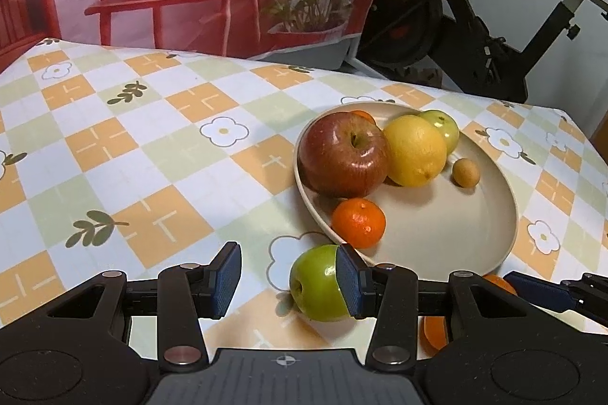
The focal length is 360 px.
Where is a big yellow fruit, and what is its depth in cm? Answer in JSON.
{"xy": [416, 143], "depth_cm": 25.4}
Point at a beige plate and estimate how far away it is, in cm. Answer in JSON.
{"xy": [442, 228], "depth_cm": 26.3}
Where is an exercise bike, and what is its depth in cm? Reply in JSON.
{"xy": [408, 27], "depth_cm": 120.2}
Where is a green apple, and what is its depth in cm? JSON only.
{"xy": [313, 286], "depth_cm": 18.1}
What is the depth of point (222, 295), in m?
0.111
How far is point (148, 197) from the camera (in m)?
0.252
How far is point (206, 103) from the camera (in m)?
0.346
